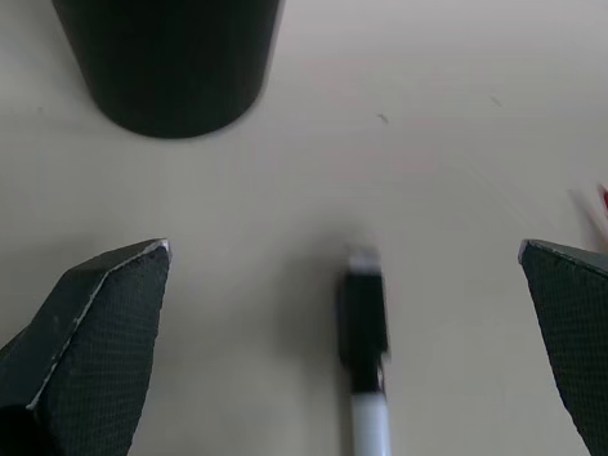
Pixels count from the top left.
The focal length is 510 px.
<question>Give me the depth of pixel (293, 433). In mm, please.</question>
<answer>130 millimeters.</answer>
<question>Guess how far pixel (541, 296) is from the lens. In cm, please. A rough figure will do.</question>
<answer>10 centimeters.</answer>
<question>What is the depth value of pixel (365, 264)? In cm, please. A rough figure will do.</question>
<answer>15 centimeters.</answer>
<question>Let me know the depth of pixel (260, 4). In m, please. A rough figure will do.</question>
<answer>0.13 meters.</answer>
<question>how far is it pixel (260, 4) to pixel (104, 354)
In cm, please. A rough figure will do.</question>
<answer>10 centimeters.</answer>
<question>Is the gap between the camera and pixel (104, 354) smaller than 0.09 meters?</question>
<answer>Yes.</answer>
